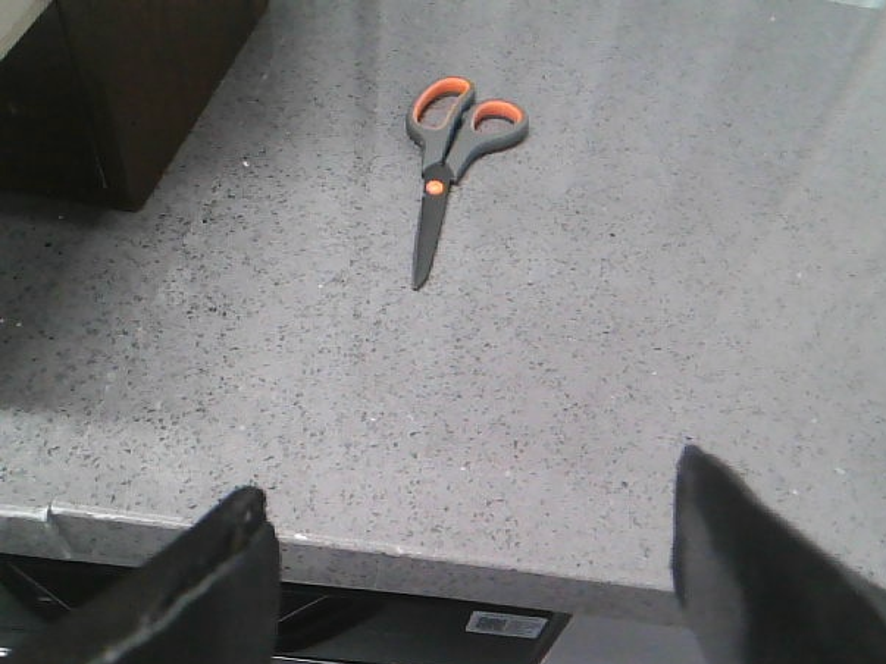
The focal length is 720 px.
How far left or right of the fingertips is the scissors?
left: 1.5 cm
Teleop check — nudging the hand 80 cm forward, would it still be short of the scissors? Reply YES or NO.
NO
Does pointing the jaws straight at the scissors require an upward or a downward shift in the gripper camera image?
up
